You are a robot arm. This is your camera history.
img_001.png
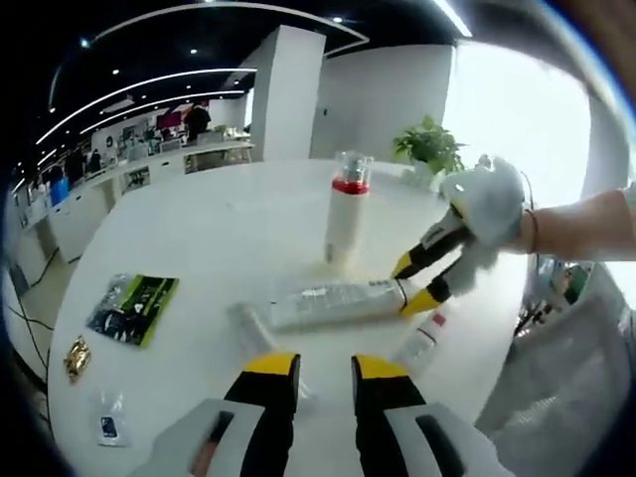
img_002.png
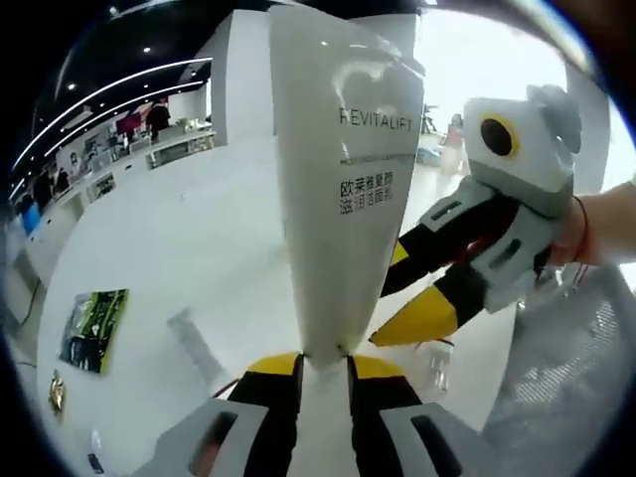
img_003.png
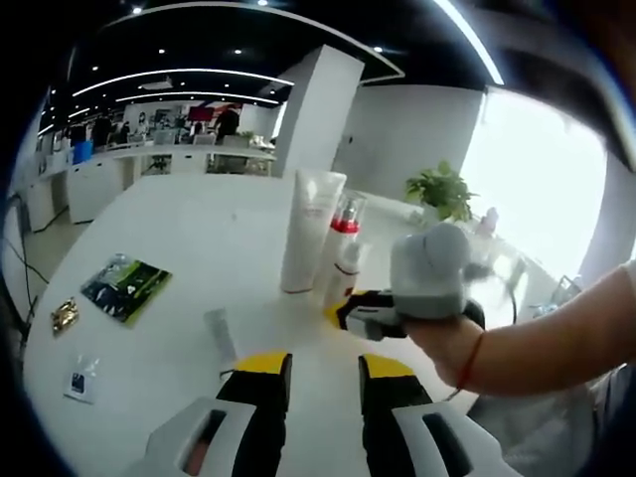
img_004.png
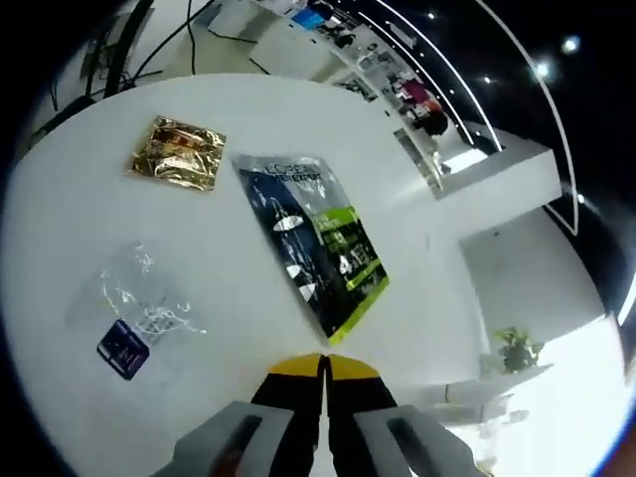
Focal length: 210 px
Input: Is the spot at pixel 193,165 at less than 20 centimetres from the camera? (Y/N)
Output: Y
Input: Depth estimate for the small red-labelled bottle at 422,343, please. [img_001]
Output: It's about 18.6 centimetres away.
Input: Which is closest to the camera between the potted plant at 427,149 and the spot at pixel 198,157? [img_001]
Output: It looks like the potted plant at 427,149 is nearer.
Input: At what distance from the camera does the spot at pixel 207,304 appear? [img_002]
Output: The depth is 18.1 centimetres.
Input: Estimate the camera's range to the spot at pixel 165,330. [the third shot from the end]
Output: Roughly 15.1 centimetres.
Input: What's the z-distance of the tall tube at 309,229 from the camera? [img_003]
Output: The depth is 22.8 centimetres.
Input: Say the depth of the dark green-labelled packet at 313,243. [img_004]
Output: Maybe 16.2 centimetres.
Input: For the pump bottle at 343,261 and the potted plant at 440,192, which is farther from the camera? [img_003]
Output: The potted plant is the farther one.
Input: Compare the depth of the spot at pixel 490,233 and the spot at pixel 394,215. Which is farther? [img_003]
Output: The spot at pixel 394,215 is the more distant one.
